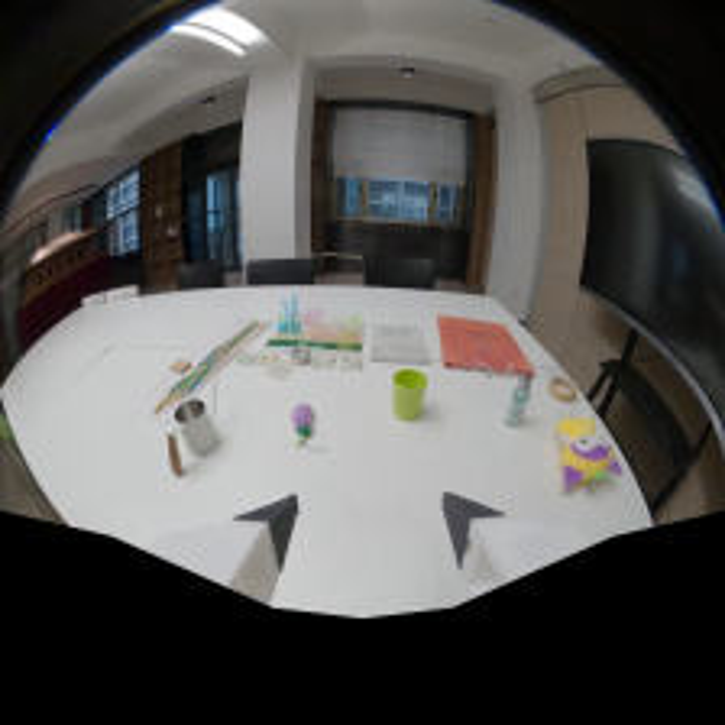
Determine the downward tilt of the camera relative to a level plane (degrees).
31

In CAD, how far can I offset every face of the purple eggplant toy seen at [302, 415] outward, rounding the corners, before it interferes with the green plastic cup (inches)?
6.5

